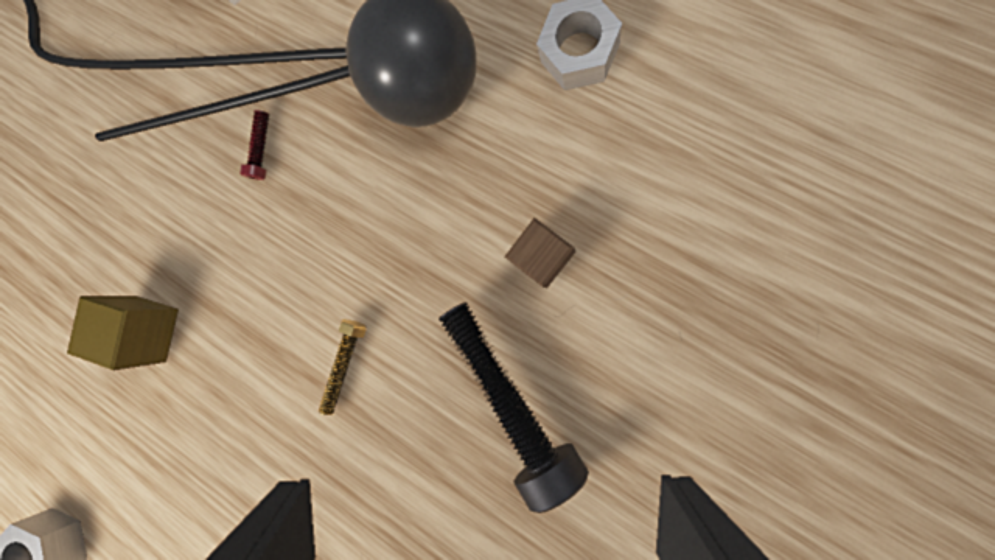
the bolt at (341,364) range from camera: 22.7 cm.
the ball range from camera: 17.8 cm.
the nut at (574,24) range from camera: 20.9 cm.
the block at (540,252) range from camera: 19.5 cm.
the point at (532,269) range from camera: 19.5 cm.
